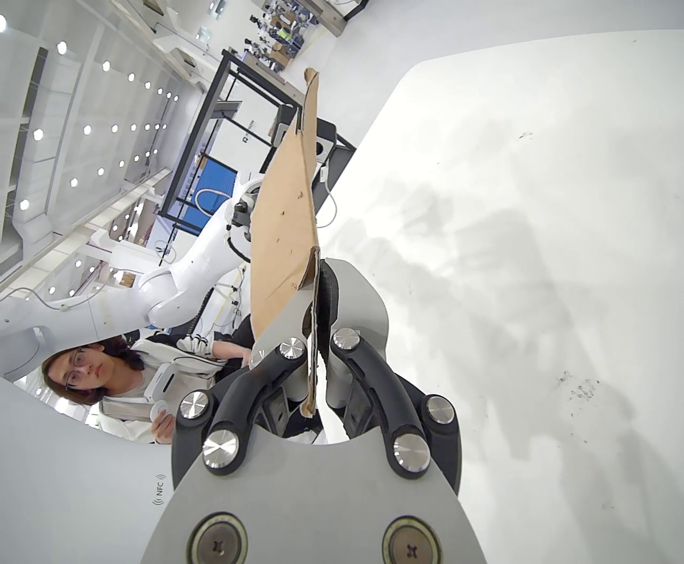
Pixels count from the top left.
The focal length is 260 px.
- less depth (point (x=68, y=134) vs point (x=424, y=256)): point (x=424, y=256)
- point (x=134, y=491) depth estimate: 0.289 meters
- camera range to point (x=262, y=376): 0.075 meters
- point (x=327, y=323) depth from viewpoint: 0.109 meters
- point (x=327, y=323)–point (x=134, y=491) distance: 0.385 meters
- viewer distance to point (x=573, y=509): 0.149 meters
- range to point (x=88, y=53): 3.054 meters
